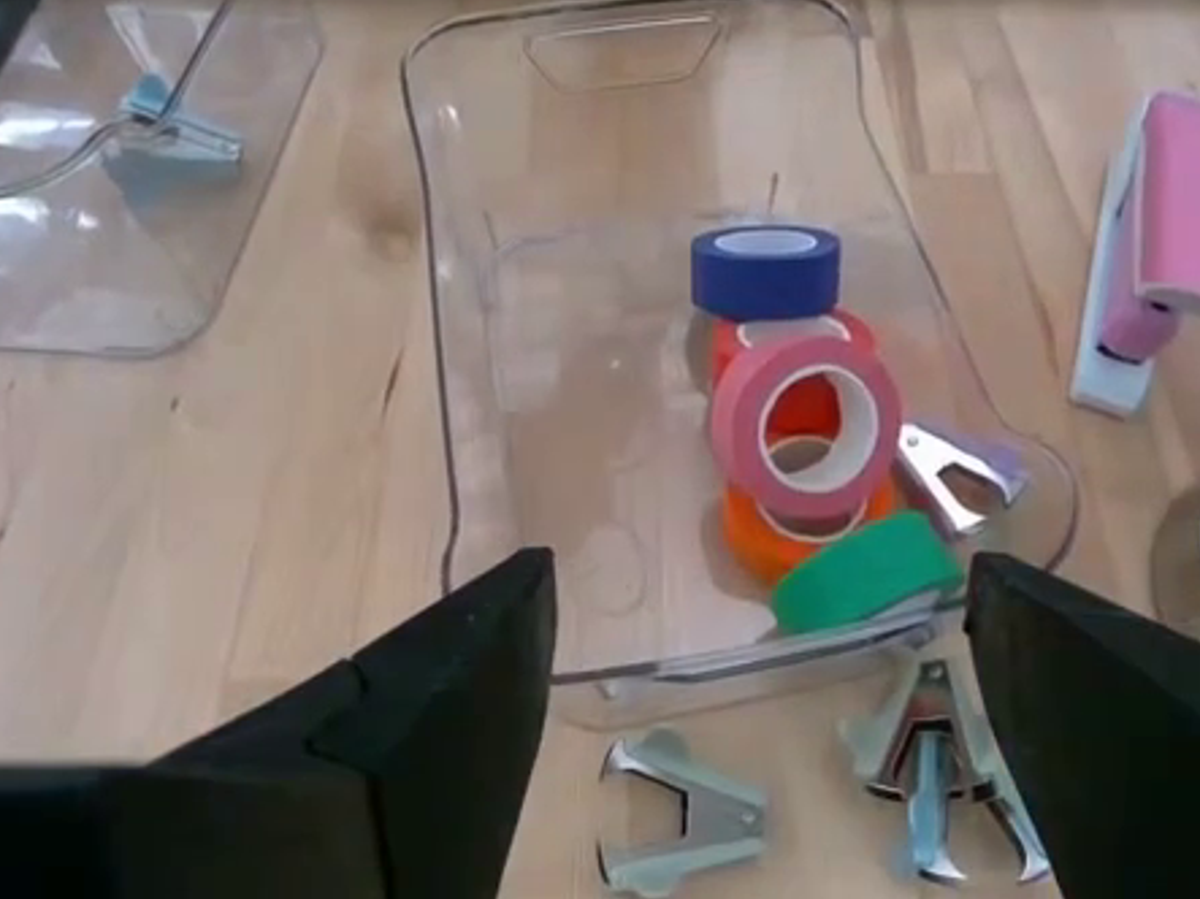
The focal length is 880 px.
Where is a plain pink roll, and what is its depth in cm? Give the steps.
Position in the image: (827, 488)
Edges: (711, 426), (897, 426)
Size in pixels = 897 - 711 = 186 px
Physical size ≈ 6.3 cm
Distance from the camera = focal length · physical size / size in pixels = 880 · 6.3 / 186 = 29.8 cm
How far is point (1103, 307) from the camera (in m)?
0.381
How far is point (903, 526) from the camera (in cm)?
27.3
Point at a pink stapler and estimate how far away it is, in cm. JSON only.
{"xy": [1163, 239], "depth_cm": 33.2}
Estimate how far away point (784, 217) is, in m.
0.422
